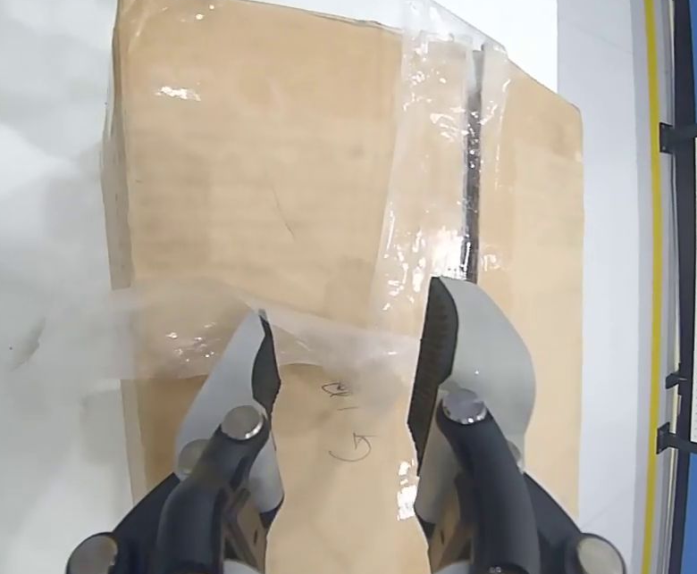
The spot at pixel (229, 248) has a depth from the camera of 6 inches.
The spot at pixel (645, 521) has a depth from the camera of 79 inches.
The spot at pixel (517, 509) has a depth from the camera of 3 inches.
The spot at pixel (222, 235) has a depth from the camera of 6 inches.
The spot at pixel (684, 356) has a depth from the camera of 79 inches.
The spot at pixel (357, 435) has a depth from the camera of 7 inches.
